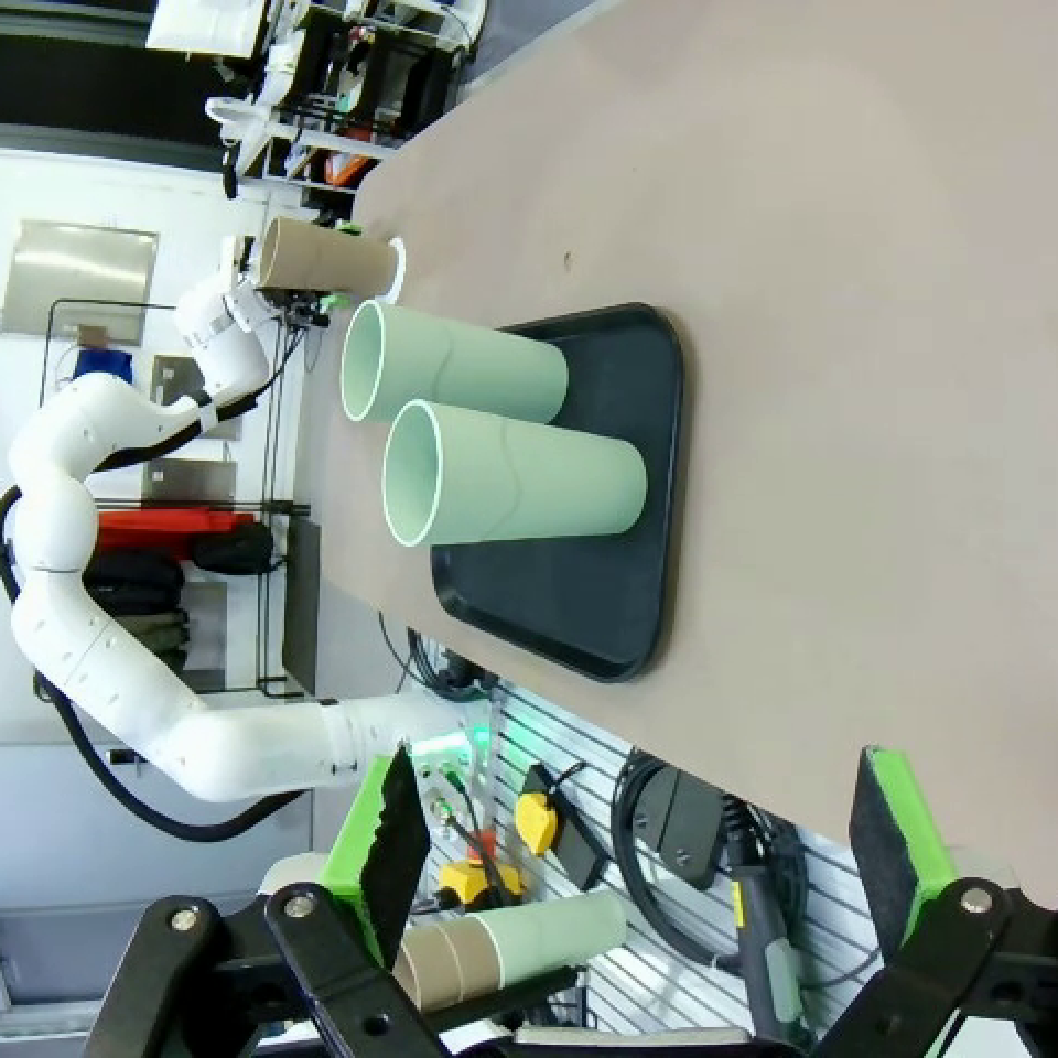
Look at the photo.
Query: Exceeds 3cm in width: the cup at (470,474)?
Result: yep
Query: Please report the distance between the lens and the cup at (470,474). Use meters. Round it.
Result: 0.44m
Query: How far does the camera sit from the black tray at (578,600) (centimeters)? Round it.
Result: 60cm
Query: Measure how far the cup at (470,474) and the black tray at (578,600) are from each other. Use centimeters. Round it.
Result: 18cm
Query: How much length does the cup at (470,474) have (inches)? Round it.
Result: 7in
